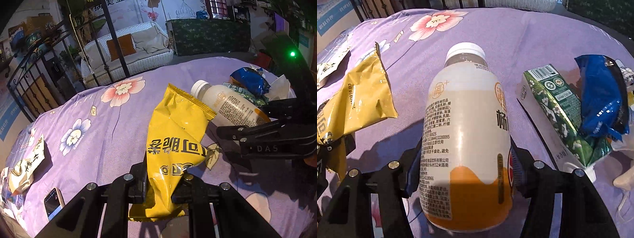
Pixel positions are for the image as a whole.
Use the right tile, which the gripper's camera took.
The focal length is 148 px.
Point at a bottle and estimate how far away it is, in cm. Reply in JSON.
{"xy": [466, 131], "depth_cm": 7.5}
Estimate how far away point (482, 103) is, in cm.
8.4
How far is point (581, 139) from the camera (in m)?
0.095
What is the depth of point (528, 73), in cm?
14.7
